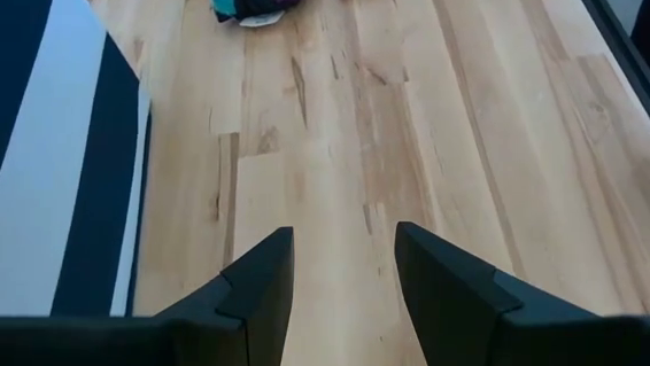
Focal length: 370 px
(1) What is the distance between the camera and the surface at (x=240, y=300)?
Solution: 6.3 cm
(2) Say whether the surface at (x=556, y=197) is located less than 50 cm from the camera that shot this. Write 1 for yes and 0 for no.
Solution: 1
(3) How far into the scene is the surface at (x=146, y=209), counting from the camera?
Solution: 37.7 cm
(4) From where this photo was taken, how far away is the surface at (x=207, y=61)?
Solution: 46.0 cm
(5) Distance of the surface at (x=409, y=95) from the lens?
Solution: 38.2 cm
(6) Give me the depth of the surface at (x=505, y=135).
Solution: 34.2 cm
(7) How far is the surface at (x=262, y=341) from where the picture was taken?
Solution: 7.0 cm
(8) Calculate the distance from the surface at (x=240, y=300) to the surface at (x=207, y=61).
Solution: 45.3 cm
